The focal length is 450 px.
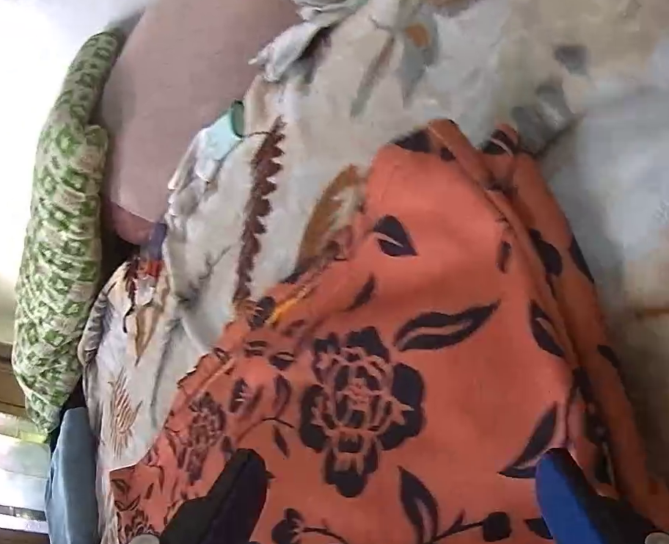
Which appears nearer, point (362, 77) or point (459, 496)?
point (459, 496)

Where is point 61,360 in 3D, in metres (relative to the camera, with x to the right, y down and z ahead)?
(-0.548, 0.154, 0.767)

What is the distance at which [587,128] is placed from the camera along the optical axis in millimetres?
165

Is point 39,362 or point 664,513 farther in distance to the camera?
point 39,362

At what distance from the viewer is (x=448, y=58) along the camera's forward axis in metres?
0.267

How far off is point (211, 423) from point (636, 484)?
0.284 m

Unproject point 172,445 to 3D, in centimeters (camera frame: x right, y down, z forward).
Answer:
(-15.2, 15.0, 36.9)

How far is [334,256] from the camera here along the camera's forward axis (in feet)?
0.855

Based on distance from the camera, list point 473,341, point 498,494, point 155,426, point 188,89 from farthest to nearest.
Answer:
point 188,89, point 155,426, point 473,341, point 498,494

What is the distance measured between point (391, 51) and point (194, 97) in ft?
1.122

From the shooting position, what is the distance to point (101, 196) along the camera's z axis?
67.4cm

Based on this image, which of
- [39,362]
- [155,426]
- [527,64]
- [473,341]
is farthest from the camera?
[39,362]

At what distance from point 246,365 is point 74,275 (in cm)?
55.5

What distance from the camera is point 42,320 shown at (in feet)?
2.325

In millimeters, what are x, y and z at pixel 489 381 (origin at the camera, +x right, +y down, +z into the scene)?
(53, 37, 144)

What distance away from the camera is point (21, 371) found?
2.462 feet

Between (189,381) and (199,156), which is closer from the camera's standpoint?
(189,381)

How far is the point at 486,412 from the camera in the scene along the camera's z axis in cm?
14.1

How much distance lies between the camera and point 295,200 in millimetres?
366

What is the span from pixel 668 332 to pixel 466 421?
0.250 feet

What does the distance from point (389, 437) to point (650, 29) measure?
0.221 m

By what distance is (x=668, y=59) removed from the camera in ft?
0.454

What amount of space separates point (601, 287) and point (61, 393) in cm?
93.9
